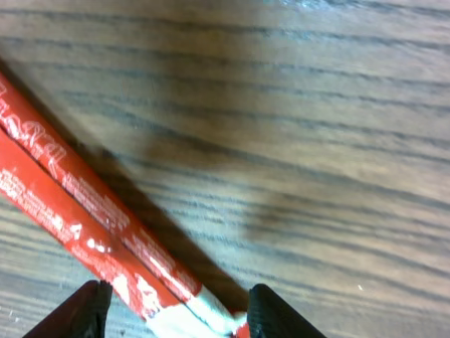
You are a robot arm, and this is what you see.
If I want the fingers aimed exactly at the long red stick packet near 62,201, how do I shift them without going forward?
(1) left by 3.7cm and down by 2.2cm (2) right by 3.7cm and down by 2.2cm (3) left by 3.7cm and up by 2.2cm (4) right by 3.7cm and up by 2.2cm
(3)
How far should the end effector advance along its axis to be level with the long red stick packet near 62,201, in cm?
1.9cm.
